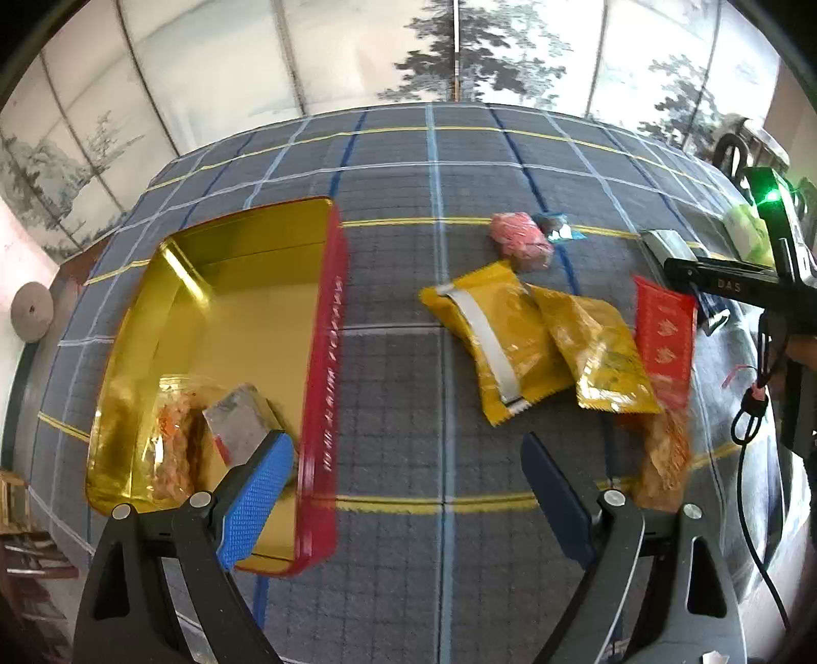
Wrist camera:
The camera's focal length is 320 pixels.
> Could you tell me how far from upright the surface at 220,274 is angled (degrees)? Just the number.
85
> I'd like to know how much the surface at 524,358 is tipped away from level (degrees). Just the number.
10
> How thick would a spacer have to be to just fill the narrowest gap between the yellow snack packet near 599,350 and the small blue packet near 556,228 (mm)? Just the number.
55
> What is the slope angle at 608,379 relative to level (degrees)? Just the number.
21
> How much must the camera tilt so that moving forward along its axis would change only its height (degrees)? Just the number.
31
